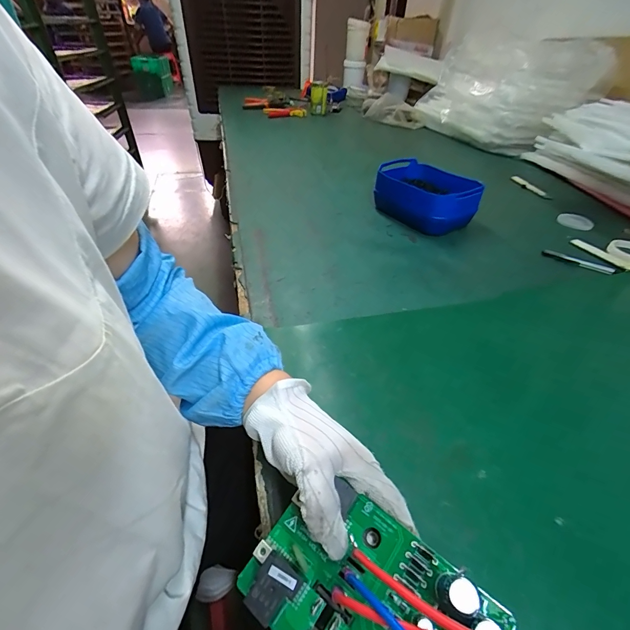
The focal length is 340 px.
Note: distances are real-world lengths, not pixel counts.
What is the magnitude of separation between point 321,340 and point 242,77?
2027 mm

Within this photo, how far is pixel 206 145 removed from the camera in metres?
2.094

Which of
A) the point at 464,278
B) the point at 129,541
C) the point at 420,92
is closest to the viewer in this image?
the point at 129,541

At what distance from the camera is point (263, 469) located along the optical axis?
30.7 cm

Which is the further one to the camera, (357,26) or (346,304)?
(357,26)

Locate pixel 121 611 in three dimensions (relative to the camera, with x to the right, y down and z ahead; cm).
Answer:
(-10.8, 16.5, 19.0)

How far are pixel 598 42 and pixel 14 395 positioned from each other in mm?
1710

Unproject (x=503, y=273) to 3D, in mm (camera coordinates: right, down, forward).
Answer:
(309, -68, 559)

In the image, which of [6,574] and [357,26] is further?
[357,26]

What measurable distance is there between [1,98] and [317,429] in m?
0.245

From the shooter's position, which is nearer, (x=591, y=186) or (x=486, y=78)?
(x=591, y=186)

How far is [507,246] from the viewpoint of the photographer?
0.652 m

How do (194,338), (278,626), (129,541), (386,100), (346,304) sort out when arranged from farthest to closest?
(386,100)
(346,304)
(194,338)
(278,626)
(129,541)

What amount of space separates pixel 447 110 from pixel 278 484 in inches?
54.16

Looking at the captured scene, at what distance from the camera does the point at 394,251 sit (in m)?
0.617

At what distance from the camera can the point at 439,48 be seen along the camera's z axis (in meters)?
1.857

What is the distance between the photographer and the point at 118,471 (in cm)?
17.0

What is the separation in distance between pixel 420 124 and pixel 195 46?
1.329m

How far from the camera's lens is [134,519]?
0.184 meters

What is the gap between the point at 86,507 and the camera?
0.512 ft

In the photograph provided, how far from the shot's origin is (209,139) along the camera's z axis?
6.759 feet

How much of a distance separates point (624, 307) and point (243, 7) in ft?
7.345

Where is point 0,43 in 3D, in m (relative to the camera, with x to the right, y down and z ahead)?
(-0.139, -0.120, 0.150)
